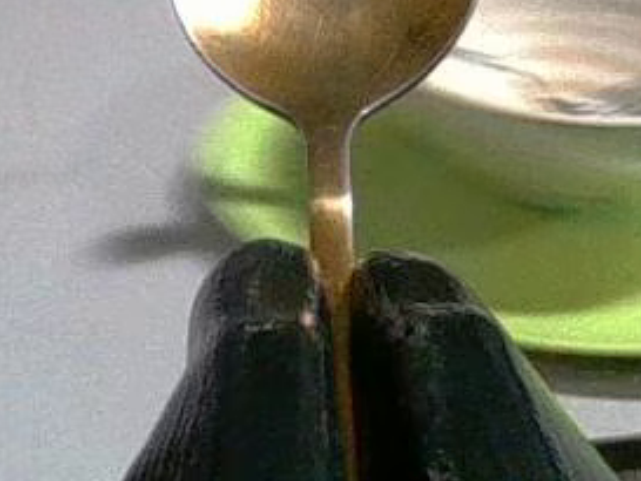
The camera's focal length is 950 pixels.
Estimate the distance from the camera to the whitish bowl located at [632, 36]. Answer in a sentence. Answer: The distance from the camera to the whitish bowl located at [632, 36] is 35.3 centimetres.
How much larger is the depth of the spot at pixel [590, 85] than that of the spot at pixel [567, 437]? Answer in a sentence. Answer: How much farther the spot at pixel [590, 85] is than the spot at pixel [567, 437] from the camera: 28.2 centimetres.
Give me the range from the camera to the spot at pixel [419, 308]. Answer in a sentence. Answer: Measured from the camera, the spot at pixel [419, 308] is 7.9 centimetres away.
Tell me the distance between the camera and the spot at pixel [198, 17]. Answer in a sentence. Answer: The spot at pixel [198, 17] is at a depth of 12.6 centimetres.
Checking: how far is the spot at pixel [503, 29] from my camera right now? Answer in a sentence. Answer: The estimated depth of the spot at pixel [503, 29] from the camera is 35.5 centimetres.
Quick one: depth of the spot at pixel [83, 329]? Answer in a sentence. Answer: The depth of the spot at pixel [83, 329] is 28.5 centimetres.
